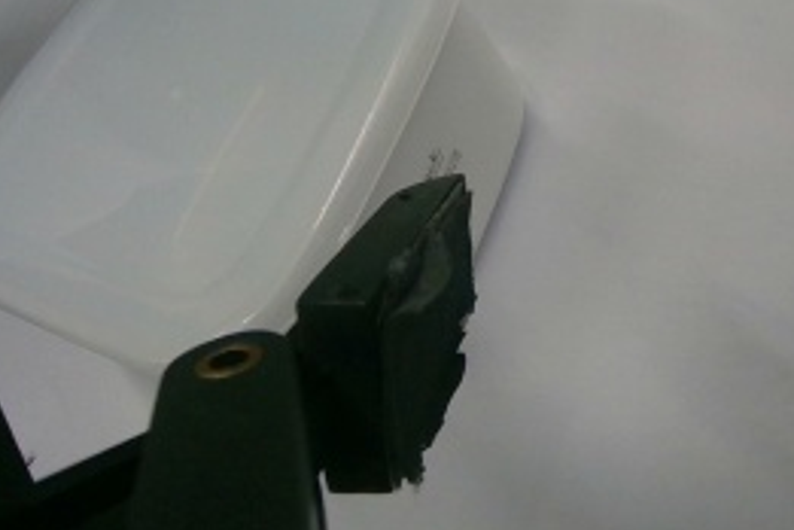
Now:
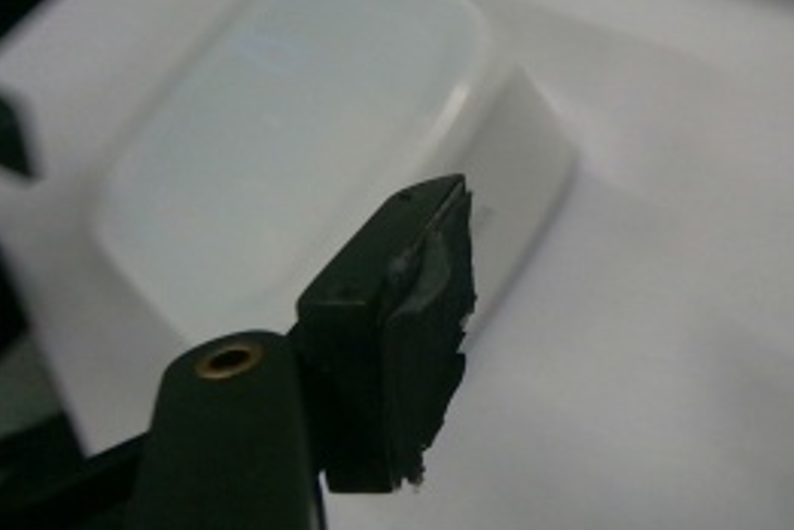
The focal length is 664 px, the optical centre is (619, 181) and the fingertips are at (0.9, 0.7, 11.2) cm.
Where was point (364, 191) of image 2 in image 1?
[306, 159]
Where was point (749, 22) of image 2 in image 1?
out of view
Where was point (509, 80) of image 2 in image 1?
[458, 28]
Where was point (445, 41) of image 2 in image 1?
out of view
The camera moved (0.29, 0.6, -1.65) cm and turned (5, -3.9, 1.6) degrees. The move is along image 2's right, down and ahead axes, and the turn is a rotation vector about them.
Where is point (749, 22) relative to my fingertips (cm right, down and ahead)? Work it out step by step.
Match in image 1: out of view, so can't triangulate
Depth by eye ≈ 22.2 cm
Right of the camera = (x - centre x) * depth / focal length = (749 - 619) * 22.2 / 664 = 4.3 cm
Down from the camera = (y - centre y) * depth / focal length = (22 - 181) * 22.2 / 664 = -5.3 cm
Offset = (right, down, depth) - fingertips = (4.3, -5.3, 22.2) - (0.9, 0.7, 11.2) = (3.4, -6.0, 11.0) cm
Between the fingers? no
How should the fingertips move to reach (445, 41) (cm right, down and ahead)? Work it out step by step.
Match in image 1: out of view, so can't triangulate
Depth by eye ≈ 17.3 cm
Right of the camera = (x - centre x) * depth / focal length = (445 - 619) * 17.3 / 664 = -4.5 cm
Down from the camera = (y - centre y) * depth / focal length = (41 - 181) * 17.3 / 664 = -3.6 cm
Offset = (right, down, depth) - fingertips = (-4.5, -3.6, 17.3) - (0.9, 0.7, 11.2) = (-5.4, -4.3, 6.1) cm
Between the fingers? no
